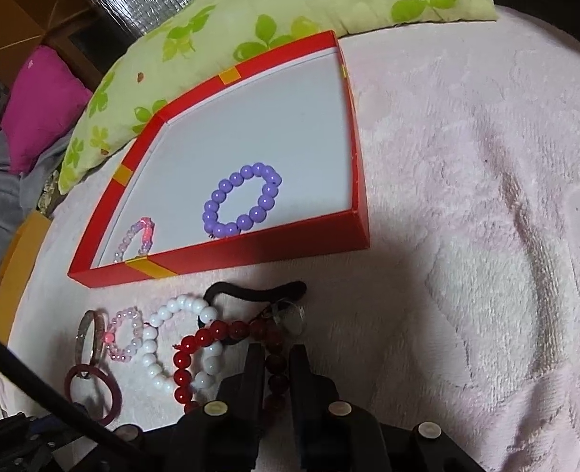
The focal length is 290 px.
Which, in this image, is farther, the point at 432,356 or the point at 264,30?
the point at 264,30

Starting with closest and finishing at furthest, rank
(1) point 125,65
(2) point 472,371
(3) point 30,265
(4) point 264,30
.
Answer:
(2) point 472,371, (4) point 264,30, (1) point 125,65, (3) point 30,265

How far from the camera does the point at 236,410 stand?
2.86 inches

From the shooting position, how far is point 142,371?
15.7 cm

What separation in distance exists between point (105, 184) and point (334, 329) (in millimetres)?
426

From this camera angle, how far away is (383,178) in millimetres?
165

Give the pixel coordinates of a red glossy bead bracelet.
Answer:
(191, 345)

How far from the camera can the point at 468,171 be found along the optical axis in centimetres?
14.3

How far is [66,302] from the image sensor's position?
0.261 m

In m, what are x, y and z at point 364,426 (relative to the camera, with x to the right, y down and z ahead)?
(0.021, 0.050, 0.064)

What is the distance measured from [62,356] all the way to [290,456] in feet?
0.869

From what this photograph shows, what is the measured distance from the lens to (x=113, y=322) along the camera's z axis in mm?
196

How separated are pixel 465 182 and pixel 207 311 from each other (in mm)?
160

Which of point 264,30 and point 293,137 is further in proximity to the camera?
point 264,30

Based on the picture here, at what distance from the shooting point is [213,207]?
7.71 inches

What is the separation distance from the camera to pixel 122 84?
1.334 ft

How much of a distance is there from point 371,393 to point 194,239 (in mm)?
149

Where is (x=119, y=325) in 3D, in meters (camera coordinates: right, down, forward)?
(-0.132, 0.066, 0.191)
